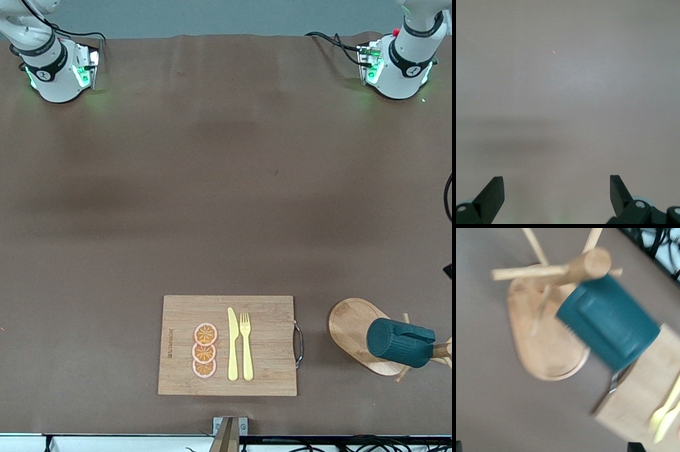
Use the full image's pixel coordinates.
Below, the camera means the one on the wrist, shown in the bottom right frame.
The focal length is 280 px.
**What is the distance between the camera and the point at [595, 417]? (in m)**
Around 0.577 metres.

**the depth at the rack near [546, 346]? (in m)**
Looks like 0.526 metres.

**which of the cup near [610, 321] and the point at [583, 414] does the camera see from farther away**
The point at [583, 414] is more distant.

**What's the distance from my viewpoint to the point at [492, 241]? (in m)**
Estimated at 0.486 metres.

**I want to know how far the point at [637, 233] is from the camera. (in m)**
About 0.544 metres.

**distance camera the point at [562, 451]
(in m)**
Roughly 0.571 metres from the viewpoint.

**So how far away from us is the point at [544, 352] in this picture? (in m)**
Somewhere near 0.526 metres.

